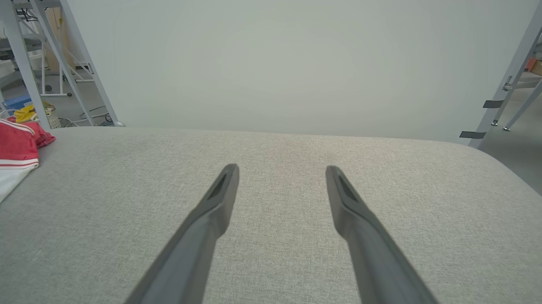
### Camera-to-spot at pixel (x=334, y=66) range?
The camera is 56.4 cm from the spot at pixel (x=334, y=66).

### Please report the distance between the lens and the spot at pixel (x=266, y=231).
Somewhere near 25.2 cm.

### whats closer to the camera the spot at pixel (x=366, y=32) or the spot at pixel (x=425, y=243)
That's the spot at pixel (x=425, y=243).

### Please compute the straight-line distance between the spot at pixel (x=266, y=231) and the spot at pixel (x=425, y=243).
Around 17.6 cm, point to point.

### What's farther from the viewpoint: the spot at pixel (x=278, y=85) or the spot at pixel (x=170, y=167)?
The spot at pixel (x=278, y=85).

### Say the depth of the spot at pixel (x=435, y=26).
About 47.4 cm from the camera.

